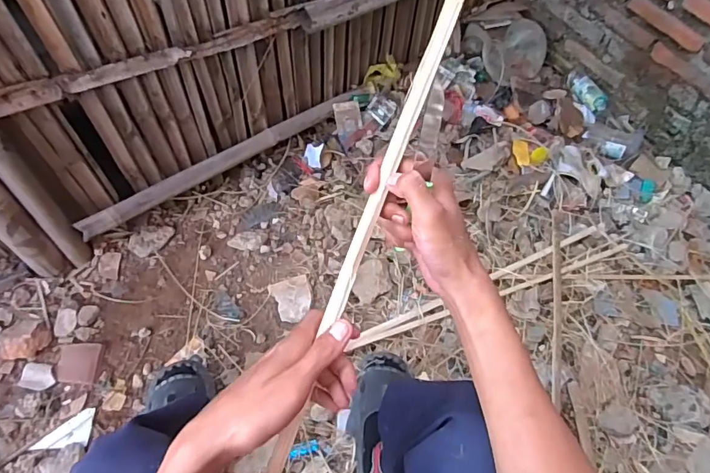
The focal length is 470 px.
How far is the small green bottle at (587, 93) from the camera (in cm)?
141.3
